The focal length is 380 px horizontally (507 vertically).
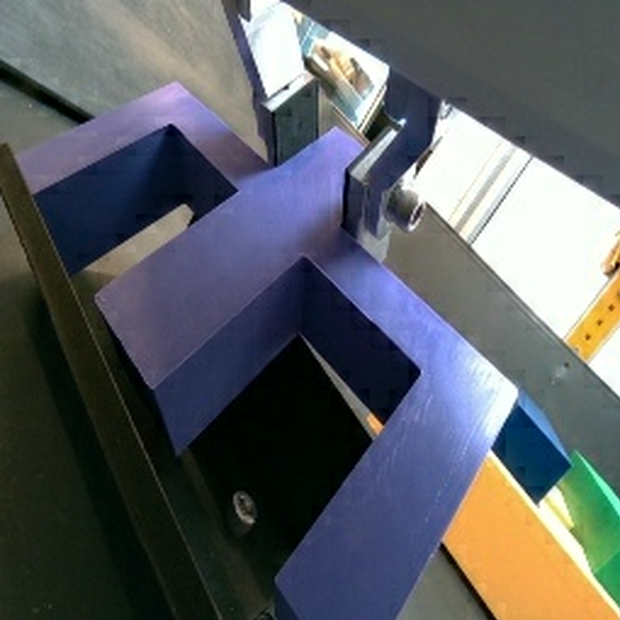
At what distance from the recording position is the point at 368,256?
0.16 metres

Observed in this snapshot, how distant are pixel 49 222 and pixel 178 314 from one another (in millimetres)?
89

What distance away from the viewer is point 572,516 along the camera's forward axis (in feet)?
0.93

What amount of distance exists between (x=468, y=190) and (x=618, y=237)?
0.21m

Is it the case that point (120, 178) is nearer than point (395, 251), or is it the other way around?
point (120, 178)

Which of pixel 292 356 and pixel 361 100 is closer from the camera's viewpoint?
pixel 292 356

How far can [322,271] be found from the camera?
15.6cm

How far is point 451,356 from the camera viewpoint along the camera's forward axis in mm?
143

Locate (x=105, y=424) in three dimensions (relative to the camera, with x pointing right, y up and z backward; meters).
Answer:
(-0.042, -0.018, -0.078)

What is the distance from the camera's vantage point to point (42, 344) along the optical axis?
0.406 ft

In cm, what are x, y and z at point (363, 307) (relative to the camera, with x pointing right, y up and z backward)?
(2.1, 0.1, -15.0)

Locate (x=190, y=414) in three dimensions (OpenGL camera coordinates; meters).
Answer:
(-0.046, -0.030, -0.145)

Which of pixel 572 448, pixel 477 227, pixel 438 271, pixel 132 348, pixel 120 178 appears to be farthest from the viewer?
pixel 477 227

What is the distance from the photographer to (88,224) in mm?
191

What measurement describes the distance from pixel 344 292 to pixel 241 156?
8.2cm

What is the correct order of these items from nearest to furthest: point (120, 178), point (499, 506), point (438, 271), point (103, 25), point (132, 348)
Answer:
point (132, 348)
point (120, 178)
point (499, 506)
point (103, 25)
point (438, 271)

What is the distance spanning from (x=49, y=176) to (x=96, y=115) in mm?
115

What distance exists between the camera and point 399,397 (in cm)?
15.3

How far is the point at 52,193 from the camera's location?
0.17m

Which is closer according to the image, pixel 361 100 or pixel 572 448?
pixel 572 448

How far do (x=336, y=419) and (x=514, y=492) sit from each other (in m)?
0.14

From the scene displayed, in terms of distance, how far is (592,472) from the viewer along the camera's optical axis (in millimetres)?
314

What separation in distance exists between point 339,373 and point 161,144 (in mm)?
132
